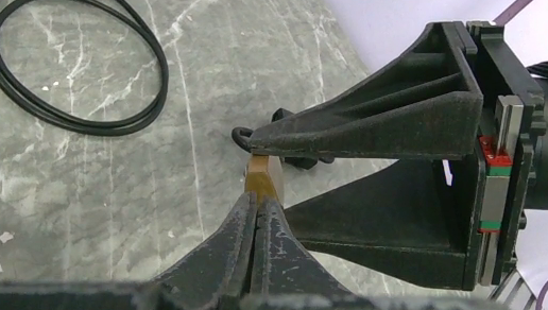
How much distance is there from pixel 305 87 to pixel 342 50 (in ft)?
0.561

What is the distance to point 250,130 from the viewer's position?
45.0 cm

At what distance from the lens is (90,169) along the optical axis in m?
0.333

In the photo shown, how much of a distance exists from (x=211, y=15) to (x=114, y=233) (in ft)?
1.025

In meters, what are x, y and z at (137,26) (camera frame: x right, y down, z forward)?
(-0.128, -0.121, 0.430)

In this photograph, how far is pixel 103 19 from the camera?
1.380 ft

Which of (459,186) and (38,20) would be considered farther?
(38,20)

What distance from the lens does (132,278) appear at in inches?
12.21

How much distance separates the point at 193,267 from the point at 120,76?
1.126 feet

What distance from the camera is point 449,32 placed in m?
0.201

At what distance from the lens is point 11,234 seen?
0.908 feet

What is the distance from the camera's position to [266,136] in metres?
0.168

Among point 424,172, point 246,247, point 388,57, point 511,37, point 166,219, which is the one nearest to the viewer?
point 246,247

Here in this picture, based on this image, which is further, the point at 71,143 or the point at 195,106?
the point at 195,106

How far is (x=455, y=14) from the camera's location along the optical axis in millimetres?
709

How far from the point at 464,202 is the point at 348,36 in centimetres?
64.9

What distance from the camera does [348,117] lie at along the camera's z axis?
177 mm

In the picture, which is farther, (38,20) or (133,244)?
(38,20)

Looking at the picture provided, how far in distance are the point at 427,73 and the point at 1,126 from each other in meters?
0.273

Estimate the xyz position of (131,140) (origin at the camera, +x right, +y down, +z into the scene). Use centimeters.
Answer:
(-11.5, -1.2, 37.0)

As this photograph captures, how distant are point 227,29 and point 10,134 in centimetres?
29.8

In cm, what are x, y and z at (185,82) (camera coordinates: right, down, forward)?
(-8.6, -7.1, 44.7)

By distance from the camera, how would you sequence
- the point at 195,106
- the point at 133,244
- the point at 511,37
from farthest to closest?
the point at 511,37 → the point at 195,106 → the point at 133,244
